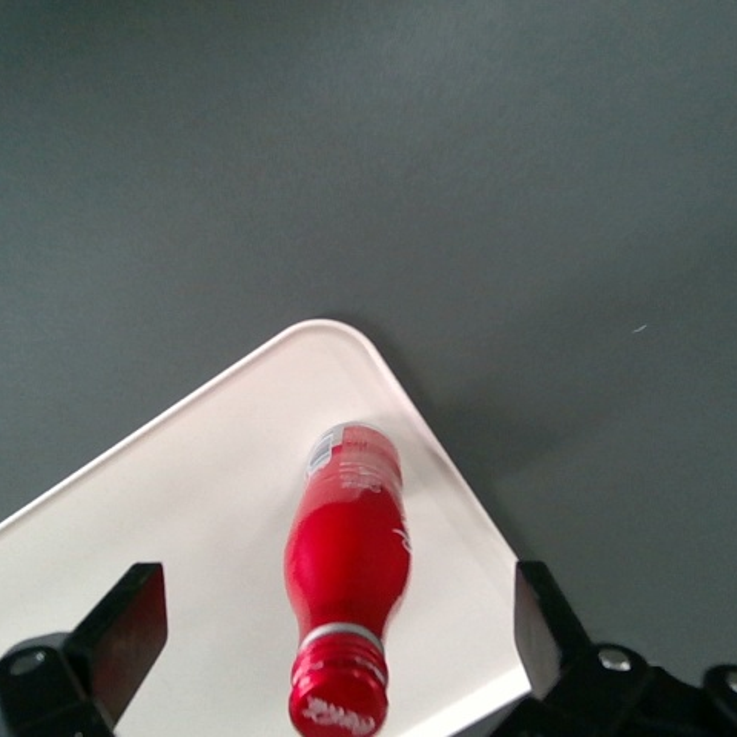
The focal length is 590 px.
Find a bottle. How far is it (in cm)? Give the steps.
Position in the image: (349, 553)
Edge pixels: (286, 579), (406, 579)
Span in pixels = 406 − 286 = 120 px
Actual span ≈ 4.4 cm
Distance = focal length × actual span ÷ span in pixels = 590 × 4.4 ÷ 120 = 21.6 cm
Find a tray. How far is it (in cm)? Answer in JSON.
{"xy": [198, 492], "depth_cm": 34.2}
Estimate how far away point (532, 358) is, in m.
0.333
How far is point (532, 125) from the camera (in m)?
0.308
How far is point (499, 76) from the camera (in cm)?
30.3
